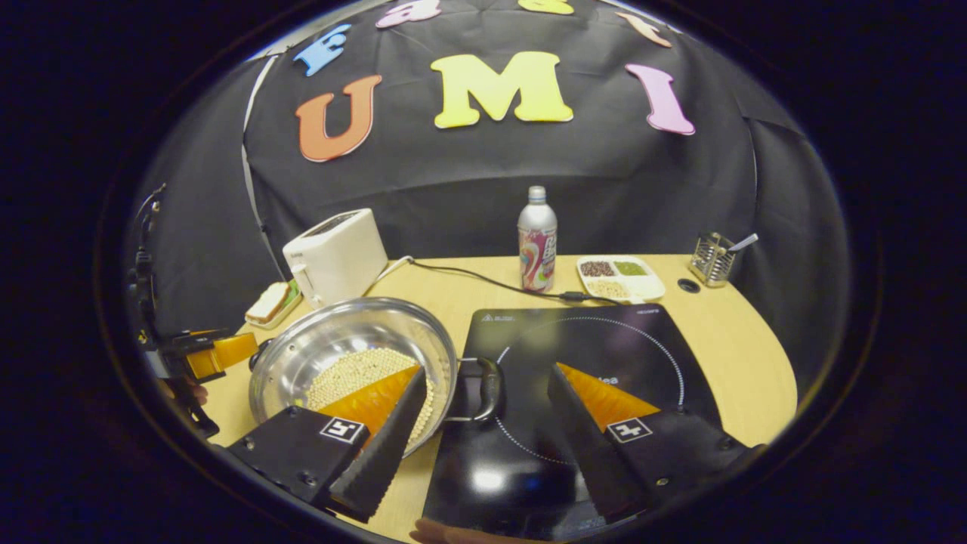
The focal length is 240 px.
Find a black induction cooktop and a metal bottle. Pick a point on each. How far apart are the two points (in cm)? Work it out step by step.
Black induction cooktop: pixel (643, 339), depth: about 24.3 cm
Metal bottle: pixel (538, 240), depth: about 38.0 cm
Difference in the image plane: about 18.7 cm
Depth difference = 38.0 - 24.3 = 13.7 cm
Straight-line distance = sqrt(difference in the image plane^2 + depth difference^2) = sqrt(18.7^2 + 13.7^2) = 23.2 cm
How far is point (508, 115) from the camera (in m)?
0.490
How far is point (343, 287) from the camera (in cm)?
39.1
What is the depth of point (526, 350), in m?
0.261
